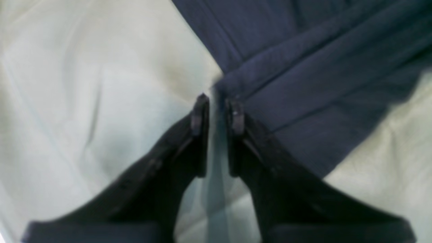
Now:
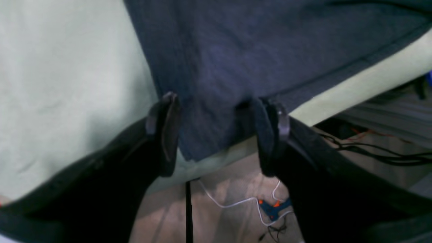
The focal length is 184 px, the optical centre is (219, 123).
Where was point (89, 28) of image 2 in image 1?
out of view
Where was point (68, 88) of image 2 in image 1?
out of view
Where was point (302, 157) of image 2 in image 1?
on the gripper
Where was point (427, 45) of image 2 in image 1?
out of view
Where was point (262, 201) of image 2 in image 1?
out of view
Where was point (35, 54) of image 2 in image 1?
out of view
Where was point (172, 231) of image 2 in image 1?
out of view
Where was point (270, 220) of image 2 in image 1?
out of view
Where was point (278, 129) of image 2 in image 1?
on the gripper
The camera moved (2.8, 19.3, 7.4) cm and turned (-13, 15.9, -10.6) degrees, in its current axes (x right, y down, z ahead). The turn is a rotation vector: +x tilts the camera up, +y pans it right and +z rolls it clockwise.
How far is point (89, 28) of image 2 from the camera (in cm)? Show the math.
In image 1: out of view, so can't triangulate
Estimated depth ≈ 11.6 cm
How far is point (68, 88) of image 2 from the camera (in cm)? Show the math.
In image 1: out of view, so can't triangulate
Estimated depth ≈ 12.4 cm
